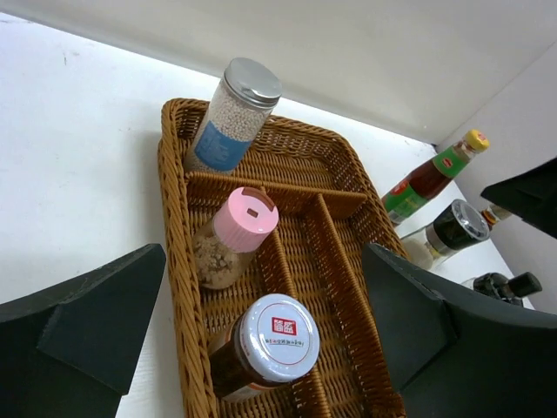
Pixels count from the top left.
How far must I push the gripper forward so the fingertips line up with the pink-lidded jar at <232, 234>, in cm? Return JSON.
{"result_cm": 8.1}
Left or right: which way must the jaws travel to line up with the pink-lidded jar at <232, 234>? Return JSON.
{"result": "left"}
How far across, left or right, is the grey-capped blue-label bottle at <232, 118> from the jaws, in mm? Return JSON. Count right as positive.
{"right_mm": -34}
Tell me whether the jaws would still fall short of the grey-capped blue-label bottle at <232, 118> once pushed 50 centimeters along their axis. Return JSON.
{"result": false}
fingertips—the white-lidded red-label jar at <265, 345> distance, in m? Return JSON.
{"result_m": 0.112}
